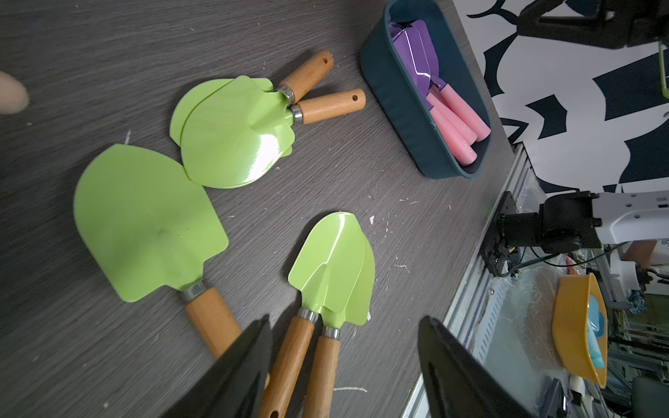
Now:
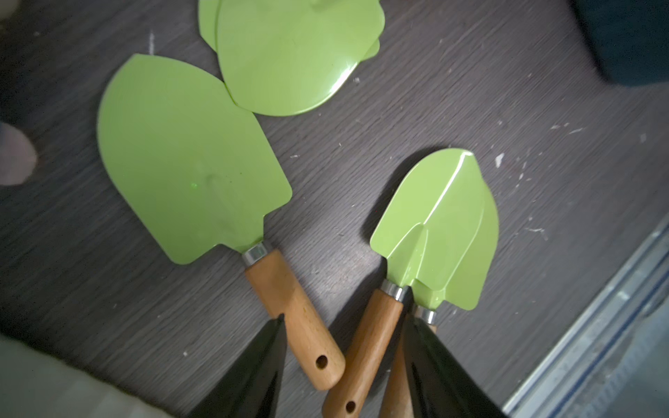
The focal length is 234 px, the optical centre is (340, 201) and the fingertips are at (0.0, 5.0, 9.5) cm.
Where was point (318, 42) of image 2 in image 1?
[252, 146]
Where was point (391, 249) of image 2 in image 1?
[304, 283]
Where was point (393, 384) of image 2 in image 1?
[309, 395]
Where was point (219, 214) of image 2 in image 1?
[166, 260]
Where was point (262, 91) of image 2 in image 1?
[211, 172]
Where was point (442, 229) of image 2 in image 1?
[339, 267]
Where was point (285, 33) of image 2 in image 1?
[231, 139]
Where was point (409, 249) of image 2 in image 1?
[317, 283]
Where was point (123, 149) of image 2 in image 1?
[92, 209]
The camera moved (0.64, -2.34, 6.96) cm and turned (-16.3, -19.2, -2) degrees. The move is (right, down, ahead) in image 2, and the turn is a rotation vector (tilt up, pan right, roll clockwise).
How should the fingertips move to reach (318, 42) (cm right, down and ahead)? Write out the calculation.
Match in image 1: (252, 146)
Lens distortion: small, but non-square pixels can throw off triangulation
Depth ≈ 12.6 cm
Right of the camera ≈ -1.2 cm
Down from the camera ≈ -8.0 cm
Offset = (right, down, depth) − fingertips = (-1.2, -8.0, 12.6) − (0.0, 5.0, 9.5) = (-1.2, -13.0, 3.1) cm
Between the fingers? no
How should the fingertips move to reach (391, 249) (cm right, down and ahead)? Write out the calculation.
Match in image 1: (304, 283)
Lens distortion: small, but non-square pixels can throw off triangulation
Depth ≈ 16.2 cm
Right of the camera ≈ 3.6 cm
Down from the camera ≈ 3.1 cm
Offset = (right, down, depth) − fingertips = (3.6, 3.1, 16.2) − (0.0, 5.0, 9.5) = (3.6, -1.9, 6.7) cm
Between the fingers? no
